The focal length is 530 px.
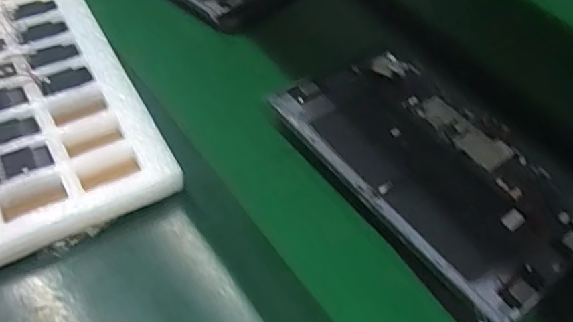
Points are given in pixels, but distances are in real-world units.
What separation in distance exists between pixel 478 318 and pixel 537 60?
742mm

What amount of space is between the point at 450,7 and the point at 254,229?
28.83 inches

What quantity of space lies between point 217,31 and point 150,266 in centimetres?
28.8

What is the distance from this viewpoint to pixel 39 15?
1.527ft

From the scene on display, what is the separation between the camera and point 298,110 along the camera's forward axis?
45.4 centimetres

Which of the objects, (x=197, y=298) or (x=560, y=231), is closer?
(x=197, y=298)

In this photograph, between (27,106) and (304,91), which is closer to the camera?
(27,106)

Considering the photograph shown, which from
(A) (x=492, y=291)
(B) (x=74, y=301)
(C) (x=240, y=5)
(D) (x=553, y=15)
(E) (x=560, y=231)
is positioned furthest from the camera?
(D) (x=553, y=15)

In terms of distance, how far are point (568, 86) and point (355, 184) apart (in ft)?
2.334

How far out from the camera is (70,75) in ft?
1.419

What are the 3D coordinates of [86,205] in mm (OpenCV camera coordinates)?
(-135, 30, 348)

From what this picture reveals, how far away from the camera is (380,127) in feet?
1.516

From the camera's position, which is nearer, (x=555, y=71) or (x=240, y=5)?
(x=240, y=5)

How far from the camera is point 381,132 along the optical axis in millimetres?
459

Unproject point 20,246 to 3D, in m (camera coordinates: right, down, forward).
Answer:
(-0.175, 0.056, 0.338)

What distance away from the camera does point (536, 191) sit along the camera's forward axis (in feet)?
1.448

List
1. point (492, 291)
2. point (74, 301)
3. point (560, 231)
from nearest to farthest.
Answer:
point (74, 301)
point (492, 291)
point (560, 231)

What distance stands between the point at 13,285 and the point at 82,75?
183 mm

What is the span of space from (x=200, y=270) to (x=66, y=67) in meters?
0.211

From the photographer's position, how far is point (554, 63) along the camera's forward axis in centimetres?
95.5

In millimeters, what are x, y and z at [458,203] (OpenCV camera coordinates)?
(135, 34, 429)

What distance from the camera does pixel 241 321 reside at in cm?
34.6

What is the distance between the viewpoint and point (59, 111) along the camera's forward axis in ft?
1.358
